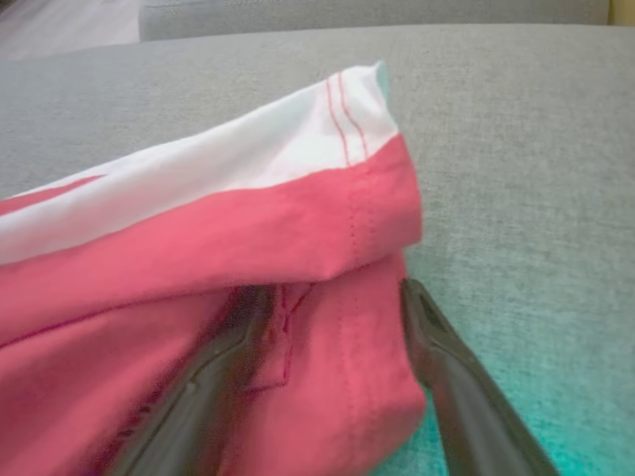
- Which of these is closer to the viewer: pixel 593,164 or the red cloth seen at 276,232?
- the red cloth seen at 276,232
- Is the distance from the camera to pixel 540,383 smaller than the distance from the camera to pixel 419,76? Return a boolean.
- true
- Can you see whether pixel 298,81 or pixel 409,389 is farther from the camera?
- pixel 298,81
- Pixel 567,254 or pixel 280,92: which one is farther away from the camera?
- pixel 280,92
